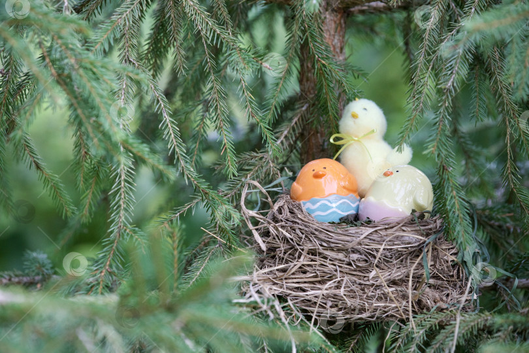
The width across the orange chick figurine near (326, 190) works out to 4.8 cm.
The actual length of the dry grass nest near (352, 264) is close to 13.7 cm.
Measured point to point, the yellow ribbon bow near (350, 140) and the dry grass nest near (352, 264) are 10.9 cm apart.
